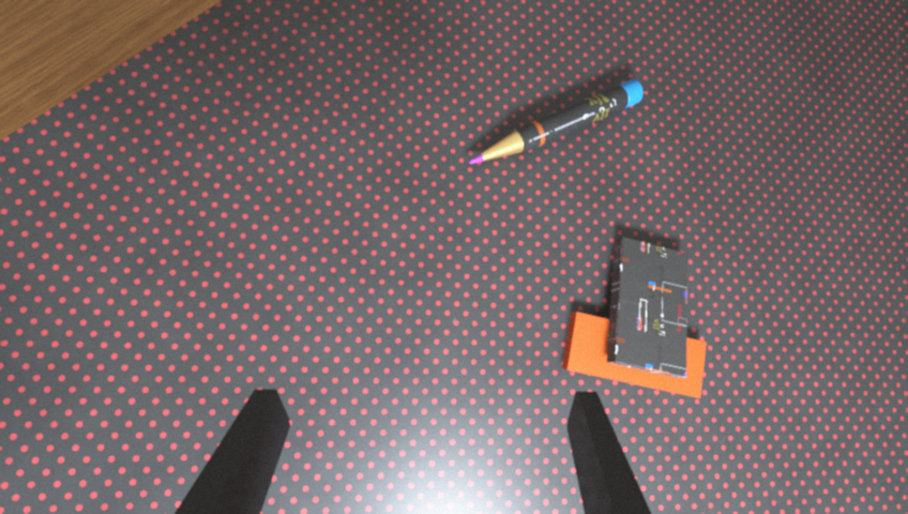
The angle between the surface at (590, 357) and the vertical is 90°.
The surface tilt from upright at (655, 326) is 81°.
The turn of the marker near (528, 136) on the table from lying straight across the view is 27°.
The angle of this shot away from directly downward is 12°.
